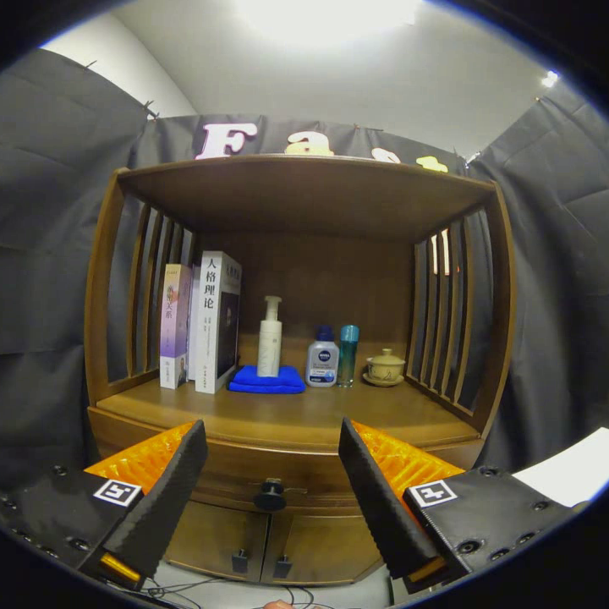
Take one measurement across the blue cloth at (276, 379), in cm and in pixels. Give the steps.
Real span ≈ 12.3 cm
Opposite edges: (232, 379), (301, 379)
Span in the image = 301 - 232 = 69 px
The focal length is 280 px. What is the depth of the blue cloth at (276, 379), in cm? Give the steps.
Depth = focal length × real span / span in the image = 280 × 12.3 / 69 = 49.9 cm
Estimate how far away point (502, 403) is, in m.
0.724
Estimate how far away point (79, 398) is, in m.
0.726
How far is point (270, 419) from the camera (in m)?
0.354
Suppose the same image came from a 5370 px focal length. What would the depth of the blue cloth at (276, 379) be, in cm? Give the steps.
Depth = focal length × real span / span in the image = 5370 × 12.3 / 69 = 957.3 cm
